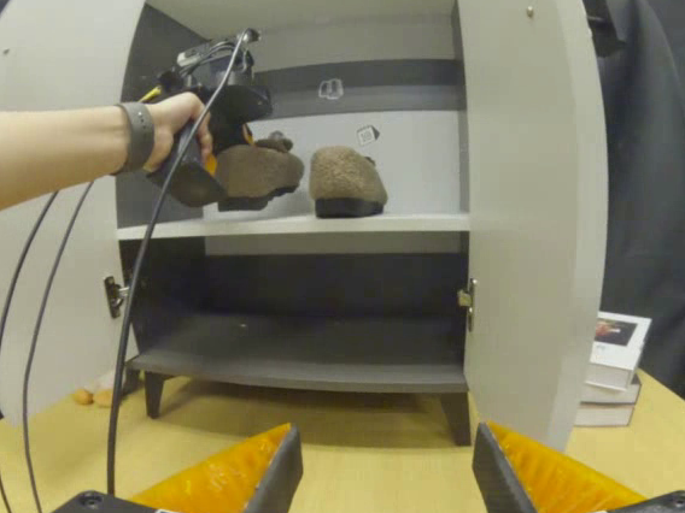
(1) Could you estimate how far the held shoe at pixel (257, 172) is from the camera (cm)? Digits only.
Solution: 42.6
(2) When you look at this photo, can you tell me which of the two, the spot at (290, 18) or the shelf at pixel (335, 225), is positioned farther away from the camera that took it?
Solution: spot at (290, 18)
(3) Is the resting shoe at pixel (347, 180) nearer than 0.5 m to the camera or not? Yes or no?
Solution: Yes
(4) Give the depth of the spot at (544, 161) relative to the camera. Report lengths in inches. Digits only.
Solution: 6.9
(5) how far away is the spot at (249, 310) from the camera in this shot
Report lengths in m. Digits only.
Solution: 0.712
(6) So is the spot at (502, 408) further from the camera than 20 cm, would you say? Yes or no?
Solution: Yes
